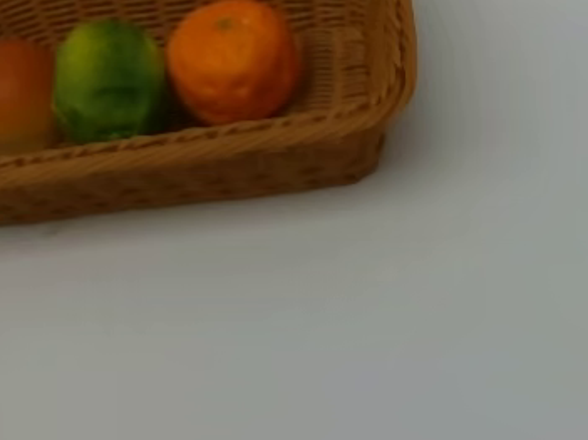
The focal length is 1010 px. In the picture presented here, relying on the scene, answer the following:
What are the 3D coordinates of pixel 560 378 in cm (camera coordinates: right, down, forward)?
(11.6, 6.9, 43.2)

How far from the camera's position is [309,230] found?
531 mm

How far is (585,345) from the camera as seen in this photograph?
0.44m

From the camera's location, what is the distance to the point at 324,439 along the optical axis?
437 millimetres

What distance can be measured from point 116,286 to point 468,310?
0.18m

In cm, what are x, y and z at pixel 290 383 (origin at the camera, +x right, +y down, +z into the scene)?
(-0.2, 7.5, 46.2)

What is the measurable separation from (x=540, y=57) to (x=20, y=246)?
0.32m

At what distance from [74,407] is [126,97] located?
0.16 metres

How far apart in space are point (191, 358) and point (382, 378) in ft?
0.31

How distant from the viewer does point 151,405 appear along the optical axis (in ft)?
1.55

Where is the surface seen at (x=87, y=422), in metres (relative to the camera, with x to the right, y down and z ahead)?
(-0.094, 0.093, 0.472)

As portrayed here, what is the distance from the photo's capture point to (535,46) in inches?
23.60

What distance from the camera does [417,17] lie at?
2.120 ft

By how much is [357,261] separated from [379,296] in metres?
0.03

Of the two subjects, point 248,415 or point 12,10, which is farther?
point 12,10

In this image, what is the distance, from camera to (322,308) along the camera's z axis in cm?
49.0

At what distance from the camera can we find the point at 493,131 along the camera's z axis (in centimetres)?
55.5

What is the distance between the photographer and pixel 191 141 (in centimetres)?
49.9

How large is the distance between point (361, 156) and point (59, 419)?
0.638ft

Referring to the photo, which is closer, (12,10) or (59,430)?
(59,430)
